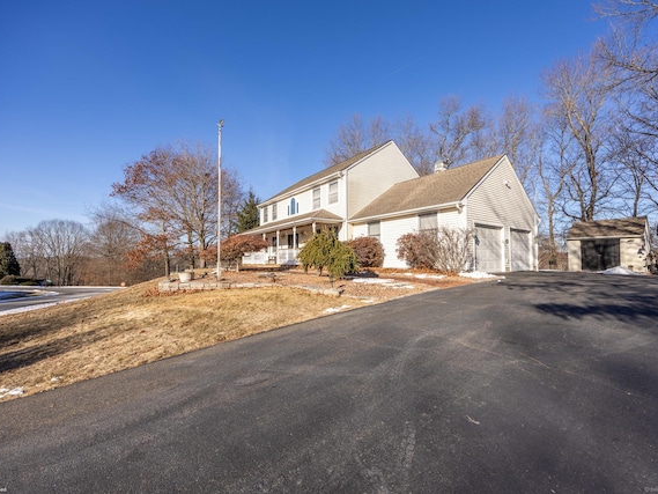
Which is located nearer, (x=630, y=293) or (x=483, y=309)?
(x=483, y=309)

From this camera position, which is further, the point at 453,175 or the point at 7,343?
the point at 453,175

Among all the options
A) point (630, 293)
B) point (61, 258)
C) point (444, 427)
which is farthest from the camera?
point (61, 258)

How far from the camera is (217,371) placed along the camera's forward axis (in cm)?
371

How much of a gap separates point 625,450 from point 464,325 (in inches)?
119

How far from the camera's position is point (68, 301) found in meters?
13.3

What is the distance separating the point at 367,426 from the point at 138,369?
3.24 m

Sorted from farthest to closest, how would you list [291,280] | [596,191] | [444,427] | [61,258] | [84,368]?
[61,258] > [596,191] > [291,280] > [84,368] > [444,427]

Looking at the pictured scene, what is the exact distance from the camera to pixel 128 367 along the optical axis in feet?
13.7

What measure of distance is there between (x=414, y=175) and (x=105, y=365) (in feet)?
68.7

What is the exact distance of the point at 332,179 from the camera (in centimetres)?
1945

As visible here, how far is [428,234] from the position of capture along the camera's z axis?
1356 centimetres

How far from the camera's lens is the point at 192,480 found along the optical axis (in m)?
1.89

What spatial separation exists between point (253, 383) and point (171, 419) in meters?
0.85

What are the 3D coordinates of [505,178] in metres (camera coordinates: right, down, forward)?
(9.42, -3.63, 15.88)

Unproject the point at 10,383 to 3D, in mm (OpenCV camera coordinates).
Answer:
(-3961, 1701, 3884)

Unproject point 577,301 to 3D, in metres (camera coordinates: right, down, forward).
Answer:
(5.47, 1.19, 6.54)

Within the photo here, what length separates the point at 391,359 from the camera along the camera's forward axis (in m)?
3.75

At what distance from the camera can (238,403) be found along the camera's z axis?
9.44ft

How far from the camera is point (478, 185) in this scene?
45.6 feet

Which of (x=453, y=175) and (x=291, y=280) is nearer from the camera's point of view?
(x=291, y=280)

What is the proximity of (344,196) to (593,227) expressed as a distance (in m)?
17.3

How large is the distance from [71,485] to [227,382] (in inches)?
60.6
